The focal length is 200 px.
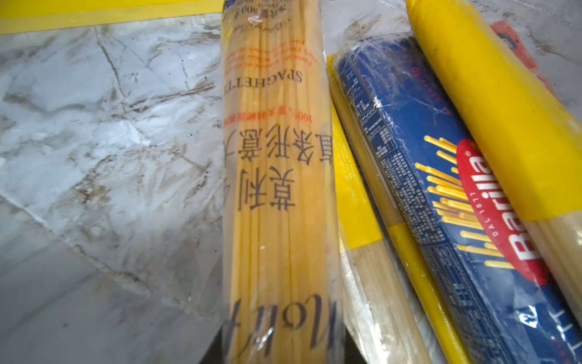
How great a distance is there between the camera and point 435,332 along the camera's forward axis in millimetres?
141

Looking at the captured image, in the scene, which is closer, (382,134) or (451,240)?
(451,240)

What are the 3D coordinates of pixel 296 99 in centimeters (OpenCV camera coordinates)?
(0.4, -3.6, 8.5)

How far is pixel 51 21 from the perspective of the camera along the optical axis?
200 millimetres

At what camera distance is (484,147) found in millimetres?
116

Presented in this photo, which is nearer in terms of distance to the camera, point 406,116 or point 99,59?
point 406,116

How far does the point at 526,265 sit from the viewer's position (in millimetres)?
109

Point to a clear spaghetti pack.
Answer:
(273, 142)

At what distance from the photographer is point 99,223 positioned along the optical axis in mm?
159

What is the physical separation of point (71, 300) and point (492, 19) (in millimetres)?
502

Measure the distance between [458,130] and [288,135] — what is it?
118 millimetres

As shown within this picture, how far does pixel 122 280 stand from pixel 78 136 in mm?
125

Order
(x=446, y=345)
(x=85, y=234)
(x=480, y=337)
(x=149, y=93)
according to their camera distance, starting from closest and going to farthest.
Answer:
(x=480, y=337) < (x=446, y=345) < (x=85, y=234) < (x=149, y=93)

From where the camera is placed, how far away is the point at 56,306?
0.143 metres

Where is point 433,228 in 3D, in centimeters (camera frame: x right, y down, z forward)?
(8.8, 2.1, 12.1)

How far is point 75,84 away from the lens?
190 mm

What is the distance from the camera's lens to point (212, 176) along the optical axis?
0.175 meters

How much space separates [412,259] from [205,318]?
0.503 feet
